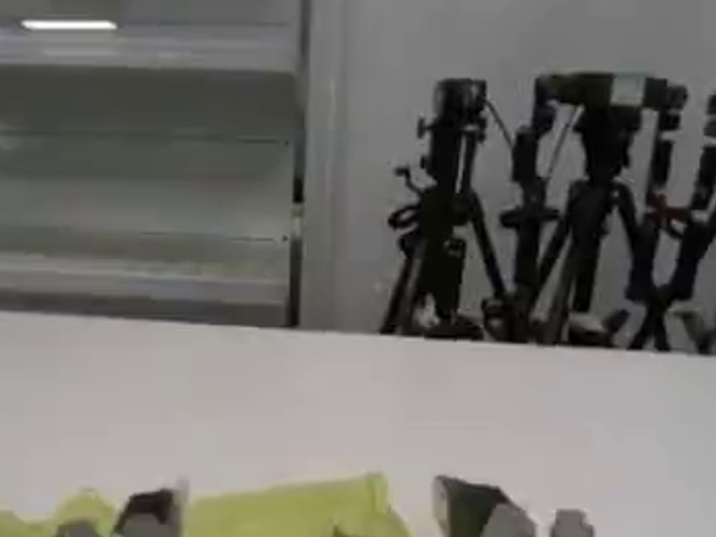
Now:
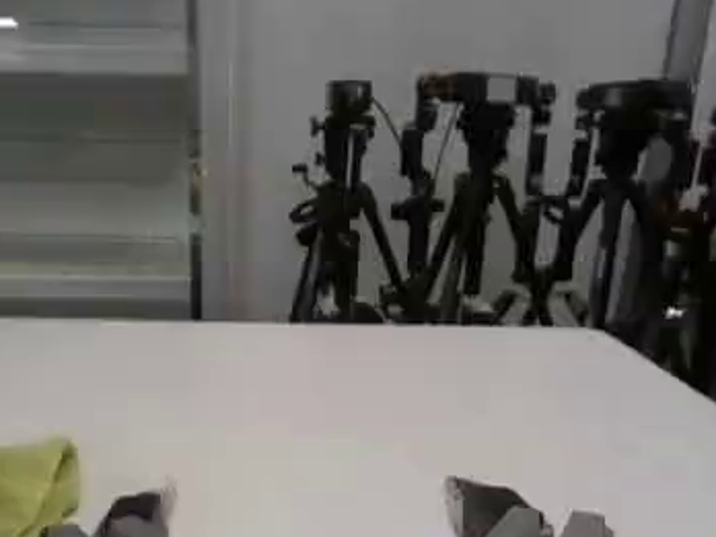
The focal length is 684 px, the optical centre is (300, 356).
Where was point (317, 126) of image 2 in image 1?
[424, 127]
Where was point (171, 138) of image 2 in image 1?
[271, 138]
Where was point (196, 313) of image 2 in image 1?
[292, 319]
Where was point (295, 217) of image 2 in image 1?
[394, 222]
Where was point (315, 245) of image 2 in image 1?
[416, 253]
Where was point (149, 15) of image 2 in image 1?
[255, 14]
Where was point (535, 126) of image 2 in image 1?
[662, 132]
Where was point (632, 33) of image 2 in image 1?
out of view
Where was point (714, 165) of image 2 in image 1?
out of view
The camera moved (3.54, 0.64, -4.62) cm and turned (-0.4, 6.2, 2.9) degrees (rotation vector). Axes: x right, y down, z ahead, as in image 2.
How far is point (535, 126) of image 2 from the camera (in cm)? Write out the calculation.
Match in image 1: (662, 132)
Lens distortion: small
With the camera's turn undone = (662, 132) rotated by (0.4, -6.2, -2.9) degrees = (562, 122)
Parallax in x = 562 − 535 = 27 px
Pixels from centre = 562 − 300 = 262 px
Depth = (focal length × move right − pixels from centre × move ahead) / parallax = (684 × 3.54 − 262 × (-4.62)) / 27 = (2421.36 − (-1210.44)) / 27 = 3631.8 / 27 = 134.5 cm
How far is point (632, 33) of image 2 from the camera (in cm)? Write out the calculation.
Match in image 1: out of view, so can't triangulate
Depth by eye ≈ 162.9 cm
